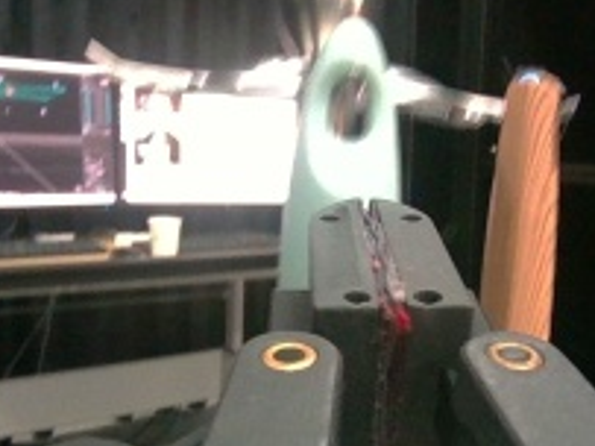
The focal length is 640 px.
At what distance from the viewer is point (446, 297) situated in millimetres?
83

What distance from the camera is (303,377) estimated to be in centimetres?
6.9

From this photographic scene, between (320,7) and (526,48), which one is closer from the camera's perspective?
(320,7)

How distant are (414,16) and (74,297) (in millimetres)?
1265

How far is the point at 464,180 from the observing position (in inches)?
61.54

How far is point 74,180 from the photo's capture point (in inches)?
62.30

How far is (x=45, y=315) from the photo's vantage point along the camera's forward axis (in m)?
1.89

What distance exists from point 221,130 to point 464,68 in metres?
0.67

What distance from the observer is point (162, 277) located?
1194 millimetres

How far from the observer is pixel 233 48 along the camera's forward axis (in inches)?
86.28

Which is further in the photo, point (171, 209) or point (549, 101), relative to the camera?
point (171, 209)

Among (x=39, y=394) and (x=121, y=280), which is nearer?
(x=121, y=280)

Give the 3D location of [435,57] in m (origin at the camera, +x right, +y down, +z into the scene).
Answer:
(0.341, -0.409, 1.580)

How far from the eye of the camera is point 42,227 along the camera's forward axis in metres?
1.61

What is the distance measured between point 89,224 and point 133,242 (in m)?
0.18

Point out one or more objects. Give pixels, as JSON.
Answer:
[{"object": "wooden handle", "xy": [526, 209]}, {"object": "teal handle", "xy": [350, 124]}]

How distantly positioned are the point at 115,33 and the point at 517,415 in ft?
6.87

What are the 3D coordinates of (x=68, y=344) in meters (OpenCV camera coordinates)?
(-0.696, 0.371, 1.937)
